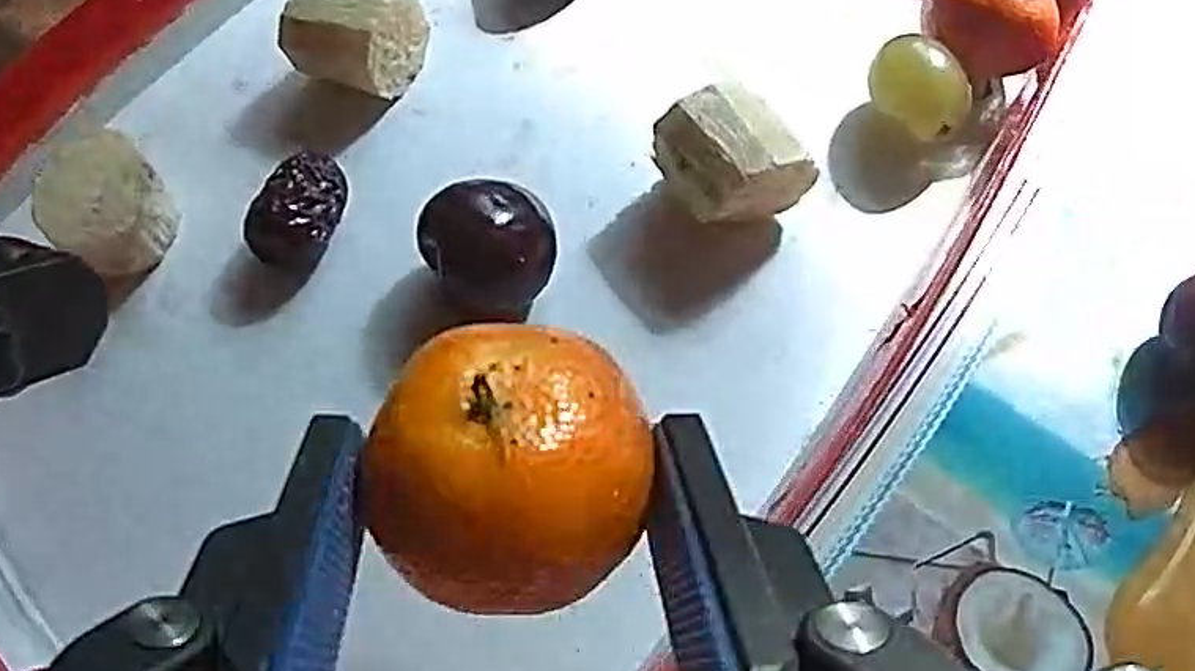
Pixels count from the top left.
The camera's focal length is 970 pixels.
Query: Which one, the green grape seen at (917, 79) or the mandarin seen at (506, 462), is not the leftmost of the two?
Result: the green grape
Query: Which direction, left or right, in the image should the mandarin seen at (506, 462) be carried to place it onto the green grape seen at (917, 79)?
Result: right
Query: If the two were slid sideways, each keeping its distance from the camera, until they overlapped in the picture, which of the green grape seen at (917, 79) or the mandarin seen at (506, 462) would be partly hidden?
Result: the green grape
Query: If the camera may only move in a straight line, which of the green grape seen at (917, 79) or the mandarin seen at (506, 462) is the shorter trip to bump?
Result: the mandarin
